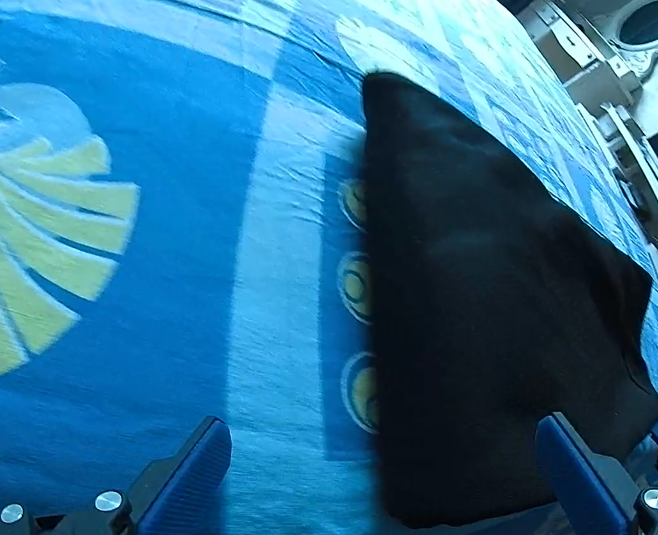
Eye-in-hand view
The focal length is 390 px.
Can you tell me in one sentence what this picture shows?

A piece of black fabric lies on a blue patterned sheet, with two gripper fingers visible at the bottom of the view.

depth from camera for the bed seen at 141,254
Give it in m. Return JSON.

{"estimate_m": 0.138}

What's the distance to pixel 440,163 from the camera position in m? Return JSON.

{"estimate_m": 0.197}

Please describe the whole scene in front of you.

I see a blue sheet with lighter bands and yellow-green shell-like and circular designs, apparently covering a bed. A black cloth lies on the right side of it, and my two gripper fingers reach in from the bottom corners. In the top right background there is pale furniture with drawers and a rounded, white-framed object that looks like a mirror.

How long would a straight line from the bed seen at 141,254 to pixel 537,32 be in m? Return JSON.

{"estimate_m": 3.115}

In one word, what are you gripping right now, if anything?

Nothing

